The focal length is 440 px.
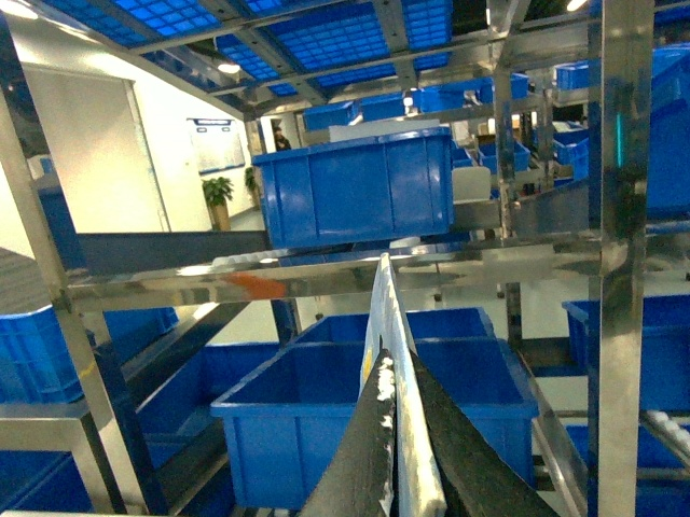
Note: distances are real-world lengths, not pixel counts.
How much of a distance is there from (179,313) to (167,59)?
0.54 metres

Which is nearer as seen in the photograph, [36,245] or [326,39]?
[36,245]

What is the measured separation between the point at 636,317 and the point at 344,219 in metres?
0.47

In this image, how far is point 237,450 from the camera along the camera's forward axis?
2.179 feet

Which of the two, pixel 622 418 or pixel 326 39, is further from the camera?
pixel 326 39

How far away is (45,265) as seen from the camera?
1.793 ft

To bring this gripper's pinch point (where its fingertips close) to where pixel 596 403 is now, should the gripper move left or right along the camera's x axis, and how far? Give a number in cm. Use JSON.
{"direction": "right", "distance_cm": 24.3}

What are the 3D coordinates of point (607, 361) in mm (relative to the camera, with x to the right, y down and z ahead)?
(251, 95, 427)

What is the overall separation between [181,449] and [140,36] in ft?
2.43

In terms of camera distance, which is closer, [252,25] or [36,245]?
[36,245]

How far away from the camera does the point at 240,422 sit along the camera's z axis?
2.147 ft

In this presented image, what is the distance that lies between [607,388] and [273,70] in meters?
0.88

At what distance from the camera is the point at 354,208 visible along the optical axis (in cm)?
75.3

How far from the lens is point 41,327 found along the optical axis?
2.189 feet

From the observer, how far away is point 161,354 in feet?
2.64

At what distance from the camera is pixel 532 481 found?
23.02 inches

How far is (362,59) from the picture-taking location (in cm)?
94.0

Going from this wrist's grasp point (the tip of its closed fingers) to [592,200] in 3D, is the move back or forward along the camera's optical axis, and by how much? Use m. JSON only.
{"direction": "forward", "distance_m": 0.311}

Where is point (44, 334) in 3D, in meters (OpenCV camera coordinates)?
(-0.486, 0.106, 0.671)

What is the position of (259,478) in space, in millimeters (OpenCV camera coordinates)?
(-148, 327, 660)

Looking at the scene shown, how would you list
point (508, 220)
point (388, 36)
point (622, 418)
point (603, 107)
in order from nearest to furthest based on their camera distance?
point (603, 107), point (622, 418), point (388, 36), point (508, 220)

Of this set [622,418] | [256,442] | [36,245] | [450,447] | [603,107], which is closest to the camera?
[450,447]

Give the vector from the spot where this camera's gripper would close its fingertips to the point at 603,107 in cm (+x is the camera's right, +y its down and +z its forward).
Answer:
(20.1, -15.8, 26.3)

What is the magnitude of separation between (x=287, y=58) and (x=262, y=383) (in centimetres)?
64.0

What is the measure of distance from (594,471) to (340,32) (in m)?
0.82

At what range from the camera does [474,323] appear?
115.0 cm

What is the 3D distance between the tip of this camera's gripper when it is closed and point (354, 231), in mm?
665
